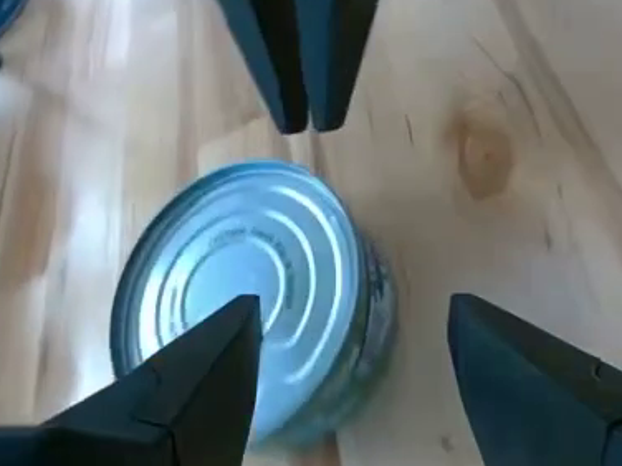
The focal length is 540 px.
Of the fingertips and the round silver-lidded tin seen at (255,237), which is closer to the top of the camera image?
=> The round silver-lidded tin seen at (255,237).
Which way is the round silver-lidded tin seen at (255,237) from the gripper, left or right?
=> Left.
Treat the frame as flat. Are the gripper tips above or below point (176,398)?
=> Above.
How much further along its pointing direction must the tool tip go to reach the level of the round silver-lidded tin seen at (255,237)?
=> ~5.0 centimeters.
